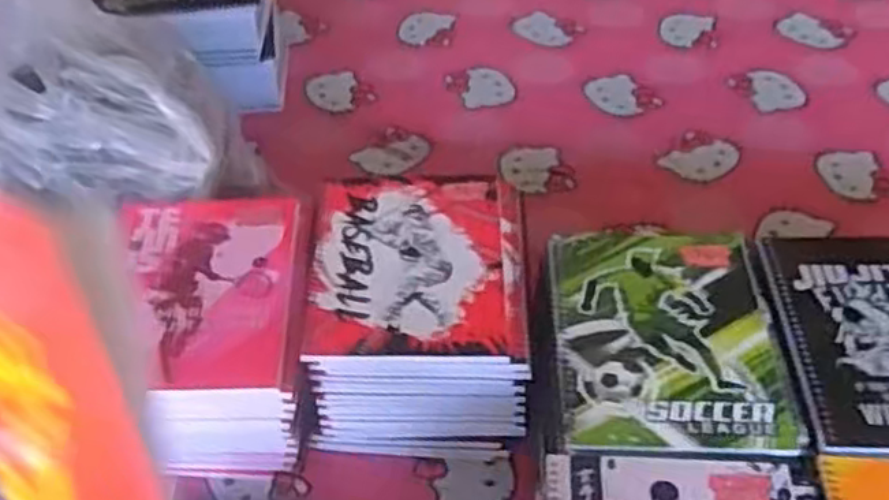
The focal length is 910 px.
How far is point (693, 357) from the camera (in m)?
0.65
